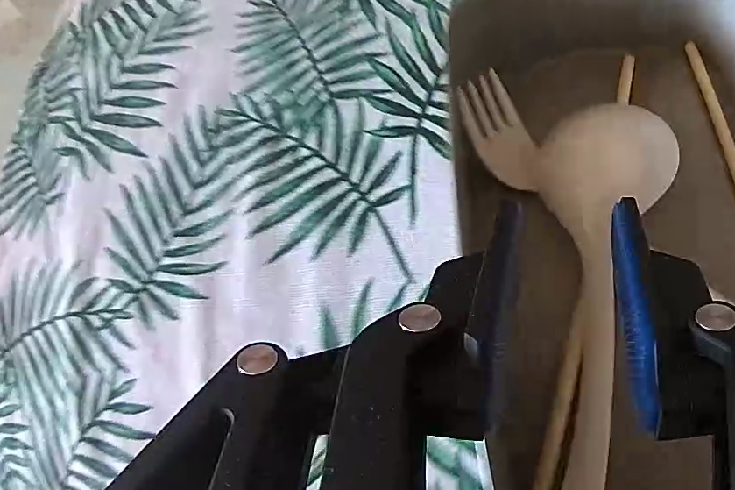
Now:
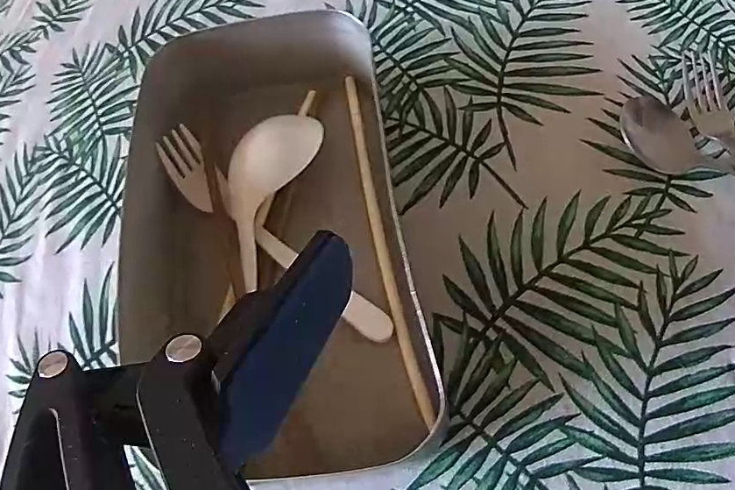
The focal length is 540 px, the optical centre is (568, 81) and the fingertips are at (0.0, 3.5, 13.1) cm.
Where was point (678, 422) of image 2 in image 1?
out of view
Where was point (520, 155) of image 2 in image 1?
out of view
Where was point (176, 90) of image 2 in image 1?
[472, 42]
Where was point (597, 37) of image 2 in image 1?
out of view
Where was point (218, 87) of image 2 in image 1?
[526, 45]
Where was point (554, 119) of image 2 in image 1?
out of view
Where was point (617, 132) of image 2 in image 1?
out of view
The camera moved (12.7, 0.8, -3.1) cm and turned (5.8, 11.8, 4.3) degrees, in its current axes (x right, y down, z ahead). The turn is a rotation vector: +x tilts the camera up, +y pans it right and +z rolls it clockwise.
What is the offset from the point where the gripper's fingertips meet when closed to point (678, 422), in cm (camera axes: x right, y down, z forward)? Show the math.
In image 1: out of view, so can't triangulate
Estimated depth ≈ 19.7 cm
Right of the camera ≈ 4.8 cm
Down from the camera ≈ 14.8 cm
Offset = (right, down, depth) − fingertips = (4.8, 14.8, 19.7) − (0.0, 3.5, 13.1) = (4.8, 11.3, 6.6) cm
Between the fingers? no
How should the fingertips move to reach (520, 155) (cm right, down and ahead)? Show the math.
In image 1: out of view, so can't triangulate
Estimated depth ≈ 27.8 cm
Right of the camera = (x − centre x) × depth / focal length = (520 − 568) × 27.8 / 540 = -2.5 cm
Down from the camera = (y − centre y) × depth / focal length = (155 − 81) × 27.8 / 540 = 3.8 cm
Offset = (right, down, depth) − fingertips = (-2.5, 3.8, 27.8) − (0.0, 3.5, 13.1) = (-2.5, 0.3, 14.7) cm
Between the fingers? no
